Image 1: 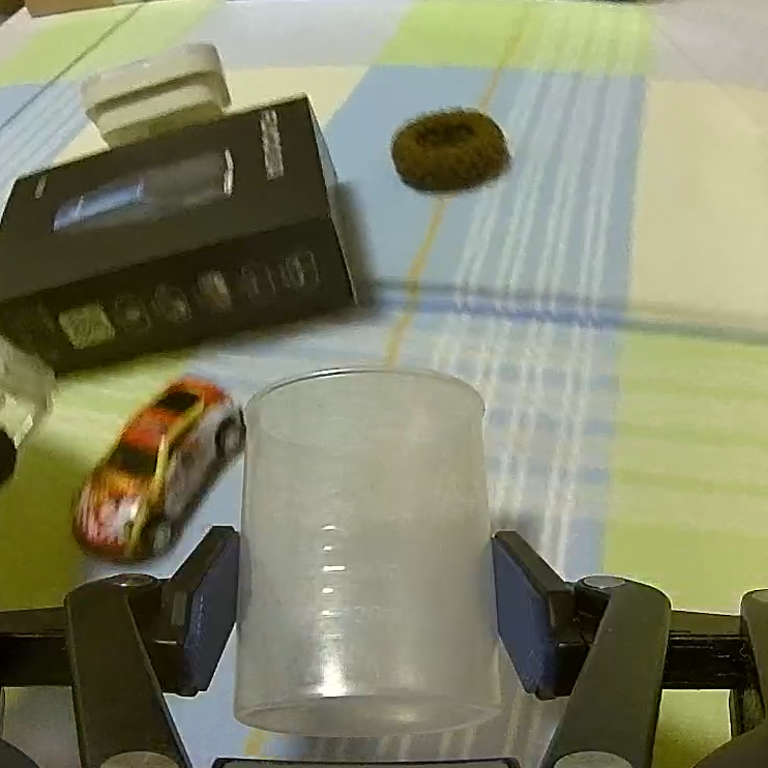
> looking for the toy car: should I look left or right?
Left.
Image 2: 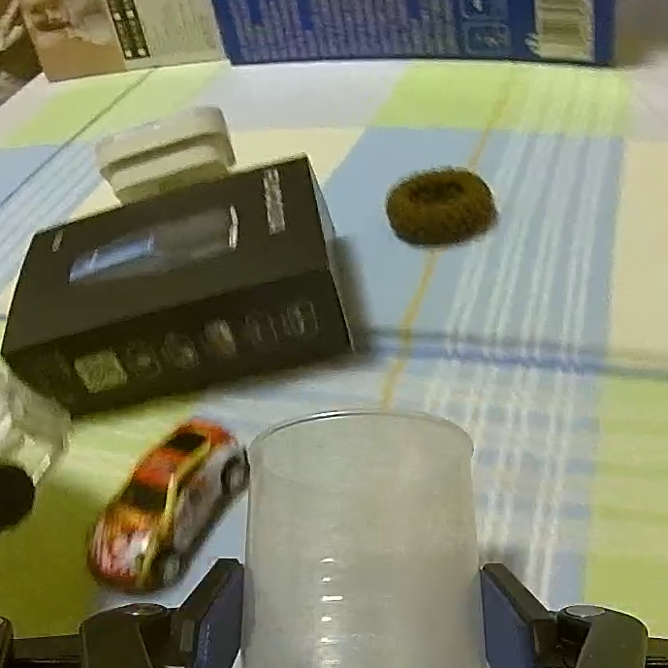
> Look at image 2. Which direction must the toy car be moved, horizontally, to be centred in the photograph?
Right.
